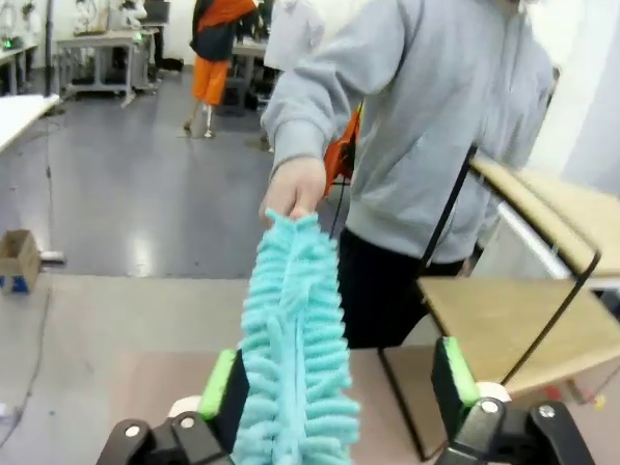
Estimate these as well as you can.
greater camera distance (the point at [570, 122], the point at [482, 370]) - the point at [570, 122]
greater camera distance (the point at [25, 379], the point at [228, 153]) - the point at [228, 153]
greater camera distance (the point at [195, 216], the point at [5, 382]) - the point at [195, 216]
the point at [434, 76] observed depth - 581mm
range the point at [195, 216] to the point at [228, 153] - 1012mm
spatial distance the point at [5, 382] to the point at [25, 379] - 100mm
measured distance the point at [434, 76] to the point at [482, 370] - 471mm
